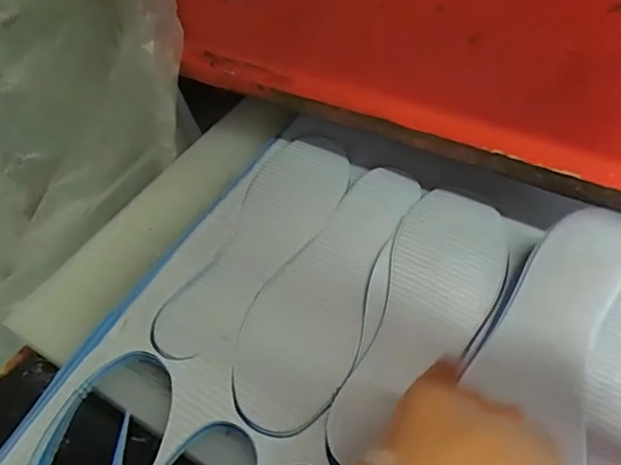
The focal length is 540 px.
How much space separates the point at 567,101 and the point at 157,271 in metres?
0.352

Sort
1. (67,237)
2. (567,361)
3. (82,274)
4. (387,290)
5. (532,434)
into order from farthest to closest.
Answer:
(67,237) > (82,274) > (387,290) > (567,361) > (532,434)

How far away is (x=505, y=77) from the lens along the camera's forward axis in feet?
1.333

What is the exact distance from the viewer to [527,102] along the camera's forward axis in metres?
0.408

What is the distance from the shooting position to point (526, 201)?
1.653ft

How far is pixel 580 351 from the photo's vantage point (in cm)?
36.8

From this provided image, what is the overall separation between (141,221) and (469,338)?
0.334 meters

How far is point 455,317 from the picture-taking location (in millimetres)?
425

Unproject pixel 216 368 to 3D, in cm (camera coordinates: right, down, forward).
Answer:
(-7.2, 10.4, 40.8)

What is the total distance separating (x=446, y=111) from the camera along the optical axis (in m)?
0.452

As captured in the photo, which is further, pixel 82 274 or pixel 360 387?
pixel 82 274

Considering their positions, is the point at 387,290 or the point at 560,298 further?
the point at 387,290

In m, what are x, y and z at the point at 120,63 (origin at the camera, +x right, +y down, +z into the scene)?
(-0.192, -0.171, 0.542)

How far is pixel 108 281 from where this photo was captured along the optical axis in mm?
523

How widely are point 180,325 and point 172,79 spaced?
26.1cm

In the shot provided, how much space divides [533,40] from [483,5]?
1.70 inches

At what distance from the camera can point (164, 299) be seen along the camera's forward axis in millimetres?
450

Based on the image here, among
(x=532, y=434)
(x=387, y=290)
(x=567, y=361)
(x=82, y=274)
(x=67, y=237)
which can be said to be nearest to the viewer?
(x=532, y=434)

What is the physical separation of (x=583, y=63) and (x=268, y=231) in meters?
0.277

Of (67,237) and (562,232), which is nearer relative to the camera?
(562,232)

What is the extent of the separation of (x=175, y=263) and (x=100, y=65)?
0.262m

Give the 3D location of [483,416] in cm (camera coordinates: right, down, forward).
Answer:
(8.6, 9.1, 26.6)

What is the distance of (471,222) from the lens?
47.6 centimetres
